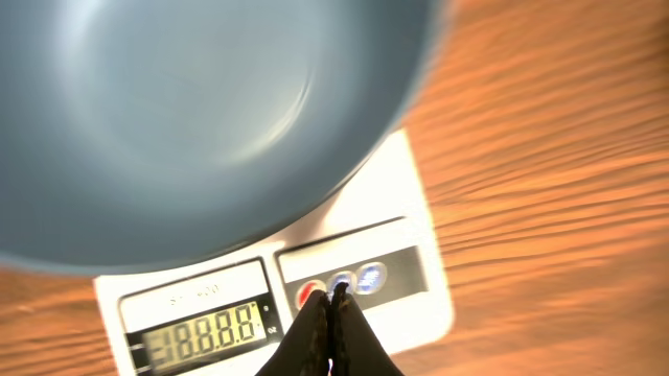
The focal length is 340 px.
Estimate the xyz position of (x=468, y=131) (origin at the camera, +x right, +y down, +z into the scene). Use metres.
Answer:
(0.074, -0.032, 0.188)

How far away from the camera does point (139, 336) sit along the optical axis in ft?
0.483

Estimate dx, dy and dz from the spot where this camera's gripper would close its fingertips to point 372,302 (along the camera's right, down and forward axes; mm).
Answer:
(18, 19, 62)

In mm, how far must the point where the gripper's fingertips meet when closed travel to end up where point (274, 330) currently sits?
70

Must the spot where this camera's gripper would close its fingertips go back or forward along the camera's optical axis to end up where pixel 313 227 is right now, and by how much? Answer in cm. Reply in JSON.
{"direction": "forward", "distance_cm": 5.9}

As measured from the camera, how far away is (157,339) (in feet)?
0.485

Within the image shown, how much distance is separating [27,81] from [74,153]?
33 millimetres

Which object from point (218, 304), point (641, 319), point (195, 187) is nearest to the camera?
point (195, 187)

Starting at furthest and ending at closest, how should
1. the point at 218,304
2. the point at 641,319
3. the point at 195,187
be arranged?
1. the point at 641,319
2. the point at 218,304
3. the point at 195,187

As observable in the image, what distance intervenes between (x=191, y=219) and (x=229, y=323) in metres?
0.059

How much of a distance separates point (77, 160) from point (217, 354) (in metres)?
0.098

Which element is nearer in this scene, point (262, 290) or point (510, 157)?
point (262, 290)

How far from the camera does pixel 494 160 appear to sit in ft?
0.612

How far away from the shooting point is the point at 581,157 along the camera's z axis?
0.190 meters

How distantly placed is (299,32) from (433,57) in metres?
0.090

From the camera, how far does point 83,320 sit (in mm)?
165

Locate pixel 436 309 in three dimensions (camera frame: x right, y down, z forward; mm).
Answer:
(48, 57, 159)

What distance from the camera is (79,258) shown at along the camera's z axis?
9.1 centimetres

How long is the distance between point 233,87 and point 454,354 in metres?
0.166

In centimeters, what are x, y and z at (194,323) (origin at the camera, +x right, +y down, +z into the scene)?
(-6.2, 5.9, 14.9)

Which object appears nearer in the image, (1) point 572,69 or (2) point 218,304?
(2) point 218,304

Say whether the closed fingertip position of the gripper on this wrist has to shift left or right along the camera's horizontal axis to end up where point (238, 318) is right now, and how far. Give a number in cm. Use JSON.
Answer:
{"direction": "left", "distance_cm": 4.2}

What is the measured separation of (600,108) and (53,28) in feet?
0.890

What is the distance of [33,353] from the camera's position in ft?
0.532

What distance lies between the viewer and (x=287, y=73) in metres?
0.137

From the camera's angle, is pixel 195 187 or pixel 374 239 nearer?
pixel 195 187

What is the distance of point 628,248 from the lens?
0.185 m
